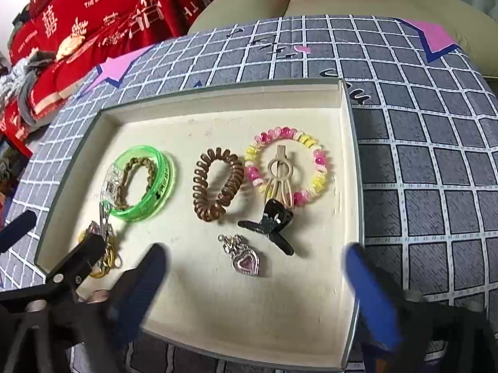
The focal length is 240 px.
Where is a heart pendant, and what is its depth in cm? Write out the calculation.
Position in the image: (245, 261)
Endpoints: (244, 274), (246, 248)
Apparent size = √((246 - 244)² + (274 - 248)²) = 26 px
Physical size ≈ 1.8 cm
Distance = focal length · physical size / apparent size = 240 · 1.8 / 26 = 16.6 cm
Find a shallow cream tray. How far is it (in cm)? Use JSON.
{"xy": [293, 315], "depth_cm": 13.9}
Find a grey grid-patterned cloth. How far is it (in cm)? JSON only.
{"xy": [454, 220], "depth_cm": 14.0}
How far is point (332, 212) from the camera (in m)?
0.167
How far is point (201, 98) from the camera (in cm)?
23.0
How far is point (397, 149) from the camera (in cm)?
18.1
